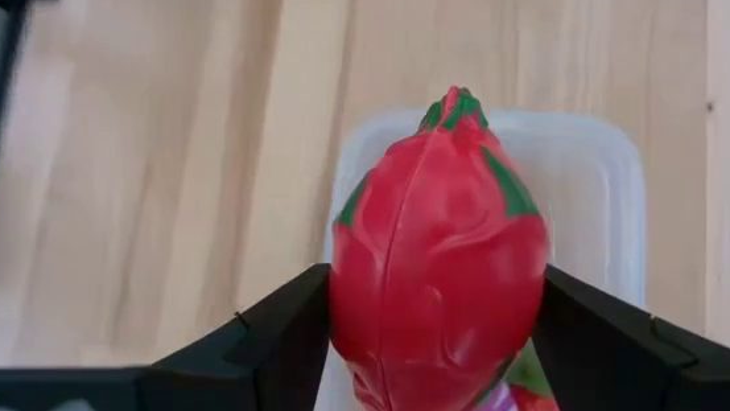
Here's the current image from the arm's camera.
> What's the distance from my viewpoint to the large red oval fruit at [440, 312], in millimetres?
The large red oval fruit at [440, 312] sits about 79 millimetres away.
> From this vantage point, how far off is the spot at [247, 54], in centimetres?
It's roughly 26.3 centimetres from the lens.
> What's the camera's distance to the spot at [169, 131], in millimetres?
Depth: 266 millimetres.
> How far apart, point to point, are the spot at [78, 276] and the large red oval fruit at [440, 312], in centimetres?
It comes to 26.4 centimetres.
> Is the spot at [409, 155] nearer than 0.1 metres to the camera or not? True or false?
true
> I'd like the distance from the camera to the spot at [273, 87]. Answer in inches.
10.1 inches or so.
